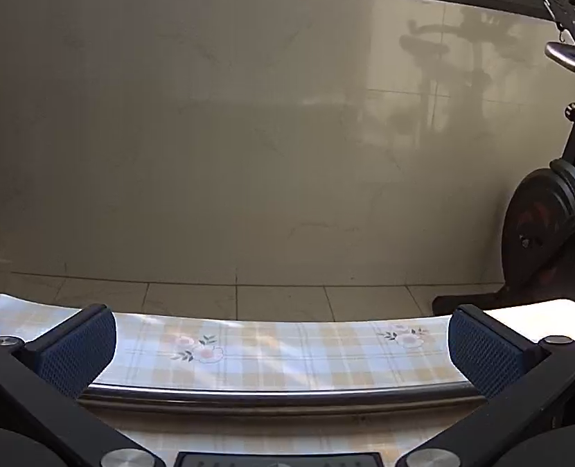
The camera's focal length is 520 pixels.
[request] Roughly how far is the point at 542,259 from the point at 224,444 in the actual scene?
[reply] about 121 centimetres
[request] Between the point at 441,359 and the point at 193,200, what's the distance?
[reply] about 114 centimetres
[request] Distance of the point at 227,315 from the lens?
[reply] about 164 centimetres
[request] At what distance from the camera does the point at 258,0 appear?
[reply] about 141 centimetres
